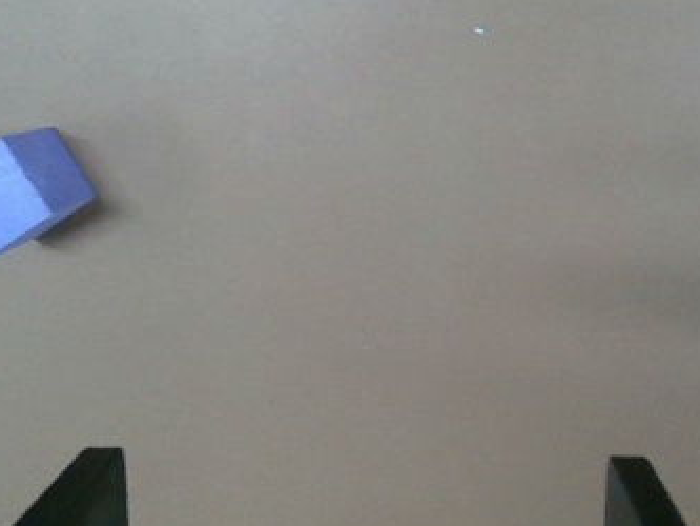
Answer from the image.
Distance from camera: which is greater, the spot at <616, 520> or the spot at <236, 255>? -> the spot at <236, 255>
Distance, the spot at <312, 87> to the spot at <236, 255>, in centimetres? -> about 12.8 centimetres
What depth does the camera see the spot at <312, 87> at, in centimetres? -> about 53.5 centimetres
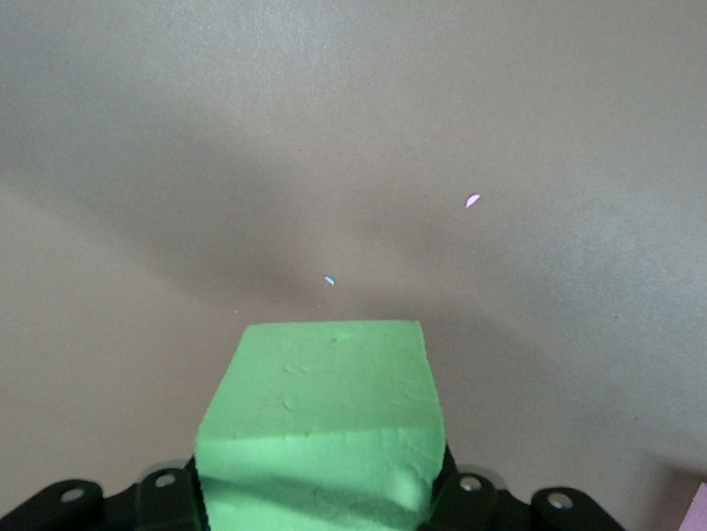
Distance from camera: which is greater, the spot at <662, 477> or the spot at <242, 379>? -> the spot at <662, 477>
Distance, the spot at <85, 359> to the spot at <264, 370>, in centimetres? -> about 22.3 centimetres
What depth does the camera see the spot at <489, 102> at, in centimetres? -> about 24.4 centimetres
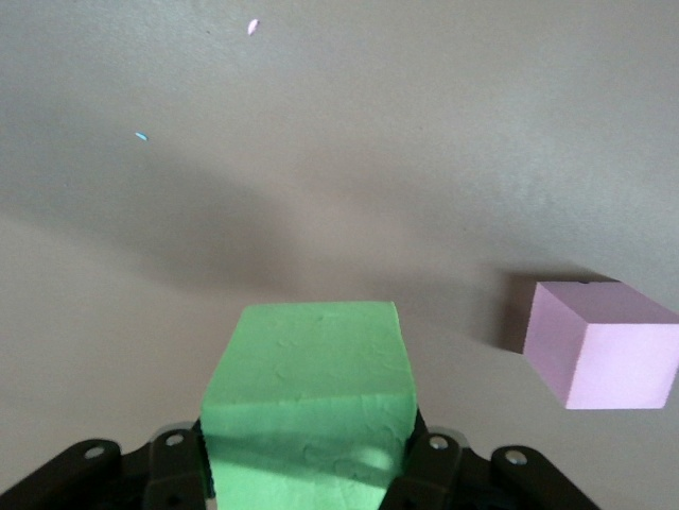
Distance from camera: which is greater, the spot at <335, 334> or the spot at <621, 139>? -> the spot at <621, 139>
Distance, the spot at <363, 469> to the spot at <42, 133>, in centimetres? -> about 26.3 centimetres
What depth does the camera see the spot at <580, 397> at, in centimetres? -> about 24.5 centimetres
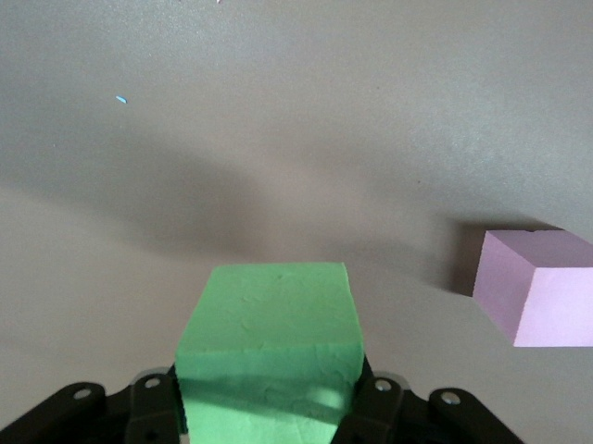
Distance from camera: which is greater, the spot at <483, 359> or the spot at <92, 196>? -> the spot at <483, 359>
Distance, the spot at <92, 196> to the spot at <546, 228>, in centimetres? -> about 33.6 centimetres
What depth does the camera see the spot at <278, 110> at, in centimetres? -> about 23.7 centimetres
